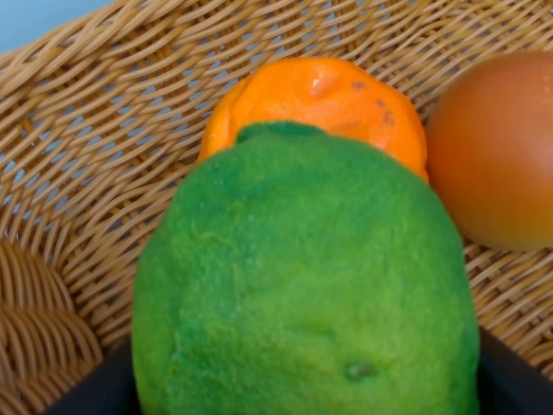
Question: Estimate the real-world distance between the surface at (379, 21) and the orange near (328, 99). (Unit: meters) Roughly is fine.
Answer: approx. 0.08m

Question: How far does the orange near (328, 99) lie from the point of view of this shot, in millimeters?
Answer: approx. 181mm

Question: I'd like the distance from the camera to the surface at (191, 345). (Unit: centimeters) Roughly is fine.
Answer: approx. 8cm

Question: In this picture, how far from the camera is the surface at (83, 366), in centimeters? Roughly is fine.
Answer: approx. 18cm

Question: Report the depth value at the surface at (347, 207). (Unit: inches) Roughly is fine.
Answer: approx. 3in

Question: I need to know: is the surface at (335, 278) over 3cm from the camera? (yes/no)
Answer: yes

